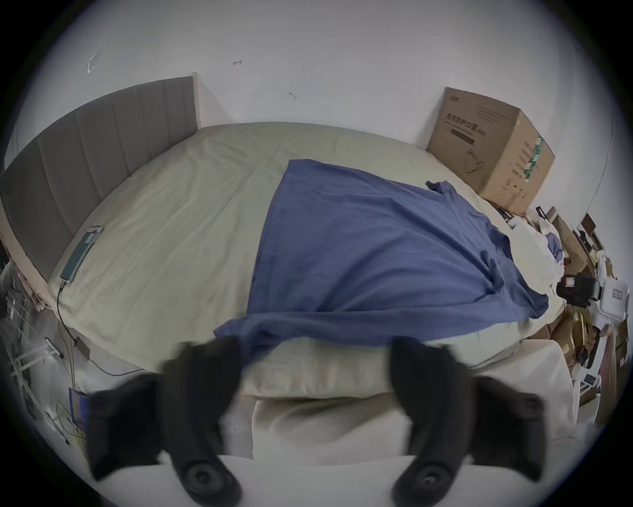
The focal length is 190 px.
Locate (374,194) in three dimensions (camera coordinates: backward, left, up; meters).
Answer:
(-0.379, -0.123, 0.129)

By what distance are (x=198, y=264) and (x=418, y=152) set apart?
1141 mm

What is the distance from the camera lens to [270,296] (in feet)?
0.692

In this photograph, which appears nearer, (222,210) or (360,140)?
(222,210)

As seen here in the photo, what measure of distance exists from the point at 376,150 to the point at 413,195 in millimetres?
391

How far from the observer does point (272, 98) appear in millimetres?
803

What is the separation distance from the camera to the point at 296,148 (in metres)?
0.561

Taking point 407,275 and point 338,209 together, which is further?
point 338,209

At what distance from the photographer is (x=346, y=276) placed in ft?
0.786

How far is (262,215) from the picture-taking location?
310mm

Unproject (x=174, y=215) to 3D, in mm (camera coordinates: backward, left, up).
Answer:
(-288, 275, 75)

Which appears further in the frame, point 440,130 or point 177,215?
point 440,130

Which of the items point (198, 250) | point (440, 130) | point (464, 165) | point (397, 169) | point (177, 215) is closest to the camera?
point (198, 250)

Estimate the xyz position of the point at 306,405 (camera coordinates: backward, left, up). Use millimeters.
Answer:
(-137, 10, -140)

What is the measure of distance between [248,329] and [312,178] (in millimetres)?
342

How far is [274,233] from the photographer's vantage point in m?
0.282

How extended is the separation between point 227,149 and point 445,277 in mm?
706

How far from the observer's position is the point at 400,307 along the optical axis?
21.4 cm

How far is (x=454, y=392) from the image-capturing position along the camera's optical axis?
0.146ft

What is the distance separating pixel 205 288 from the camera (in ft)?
0.678

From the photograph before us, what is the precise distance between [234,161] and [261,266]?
1.276 ft

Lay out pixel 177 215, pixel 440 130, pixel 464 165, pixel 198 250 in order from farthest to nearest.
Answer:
pixel 440 130 → pixel 464 165 → pixel 177 215 → pixel 198 250

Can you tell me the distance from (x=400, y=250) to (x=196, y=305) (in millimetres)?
303
